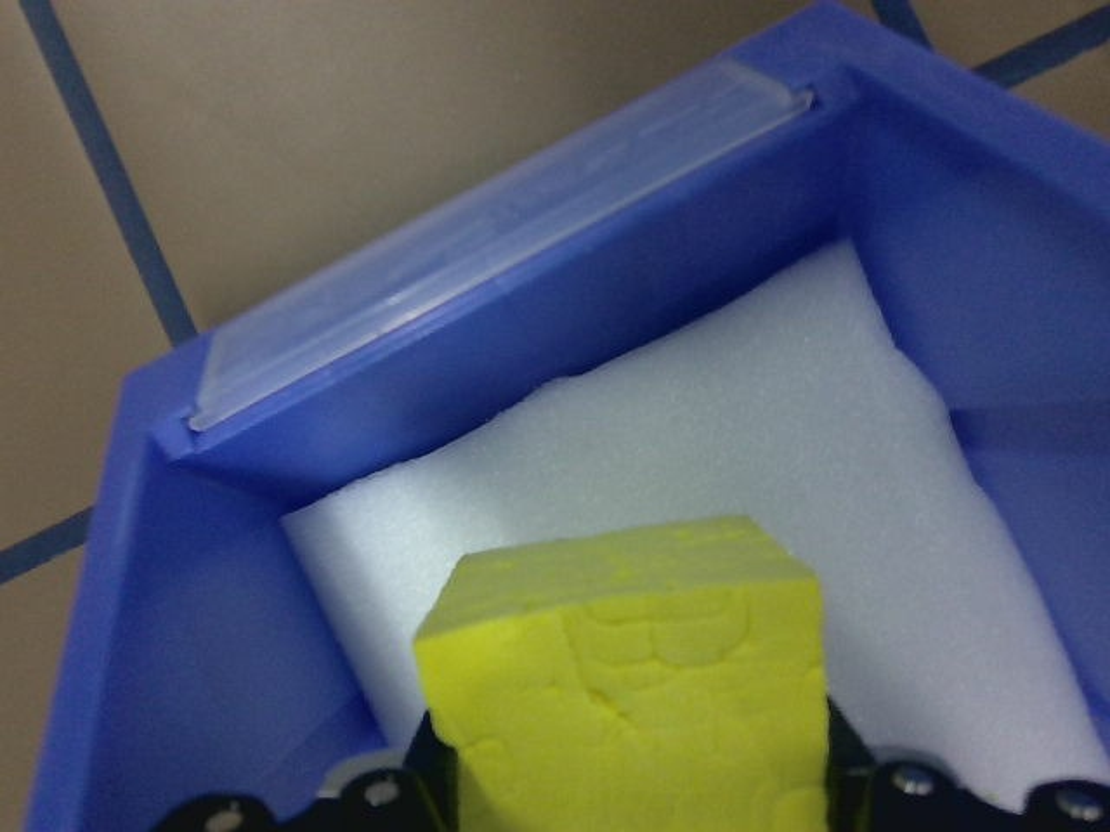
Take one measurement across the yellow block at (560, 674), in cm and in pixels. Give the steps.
Actual span ≈ 6.3 cm
Edge pixels: (418, 674), (824, 674)
Span in the image = 824 − 418 = 406 px
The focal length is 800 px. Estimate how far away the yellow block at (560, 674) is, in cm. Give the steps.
Depth = focal length × actual span / span in the image = 800 × 6.3 / 406 = 12.4 cm
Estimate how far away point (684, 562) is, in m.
0.139
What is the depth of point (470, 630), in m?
0.126
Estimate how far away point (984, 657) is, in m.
0.210
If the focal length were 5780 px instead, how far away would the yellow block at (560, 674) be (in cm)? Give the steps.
Depth = focal length × actual span / span in the image = 5780 × 6.3 / 406 = 89.7 cm
